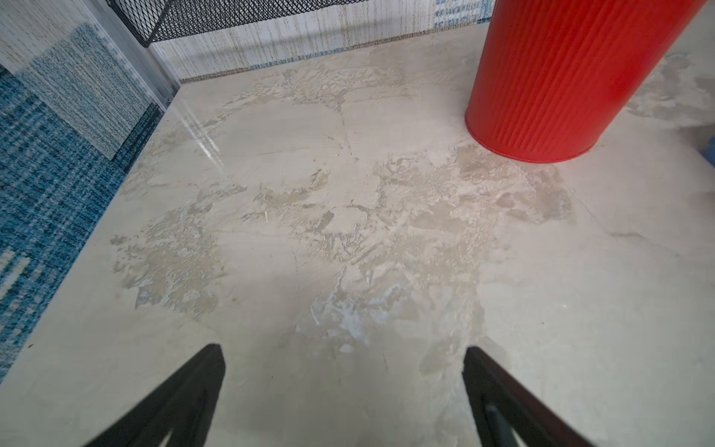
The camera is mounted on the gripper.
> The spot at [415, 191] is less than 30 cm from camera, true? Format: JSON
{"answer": true}
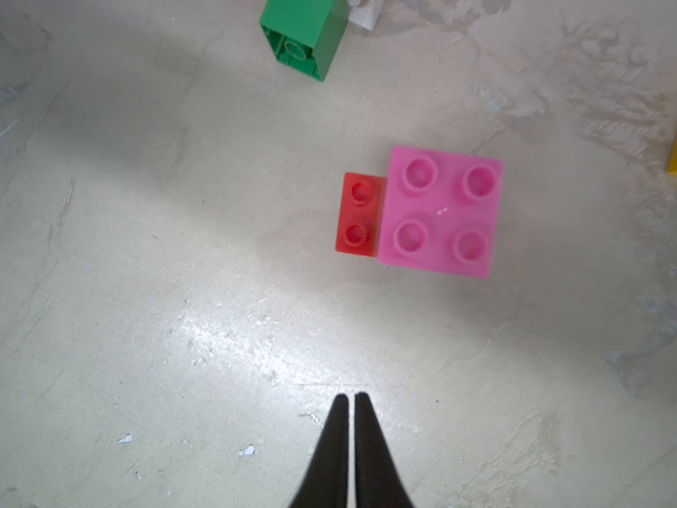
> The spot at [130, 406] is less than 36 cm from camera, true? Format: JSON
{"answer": true}
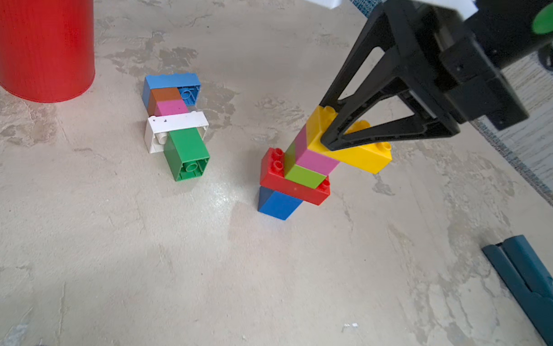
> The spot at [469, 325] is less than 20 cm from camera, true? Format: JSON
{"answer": false}
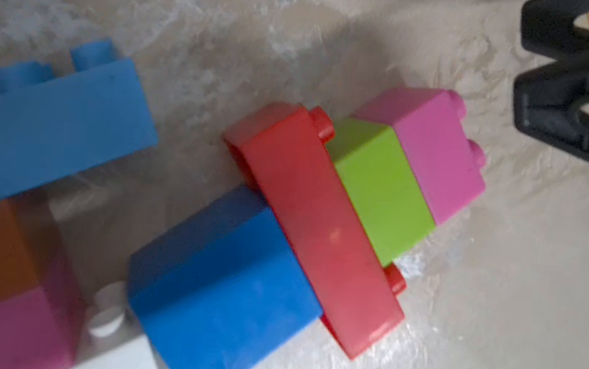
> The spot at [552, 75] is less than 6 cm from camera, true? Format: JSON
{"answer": false}
